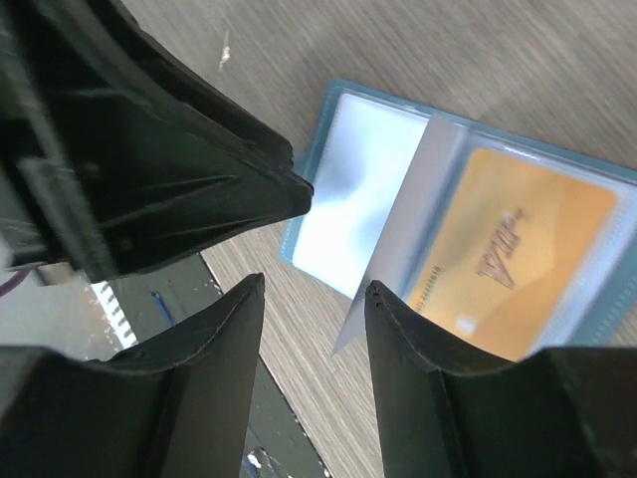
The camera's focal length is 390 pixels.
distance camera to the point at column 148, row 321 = 30.1 centimeters
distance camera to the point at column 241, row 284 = 13.3 centimeters
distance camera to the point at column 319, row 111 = 20.9 centimeters
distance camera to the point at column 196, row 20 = 24.0 centimeters
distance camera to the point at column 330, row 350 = 22.7 centimeters
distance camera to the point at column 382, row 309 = 10.7 centimeters
